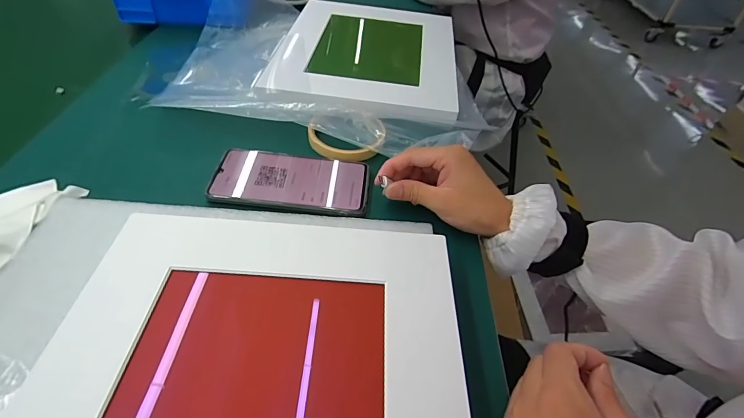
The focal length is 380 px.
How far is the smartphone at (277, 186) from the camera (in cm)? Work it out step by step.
Edges: (214, 173), (366, 191)
True size across the line of sight ≈ 14.9 cm
Size in the image = sqrt((366 - 214)^2 + (191 - 173)^2) = 153 px
Depth = focal length * true size / size in the image = 380 * 14.9 / 153 = 37.0 cm
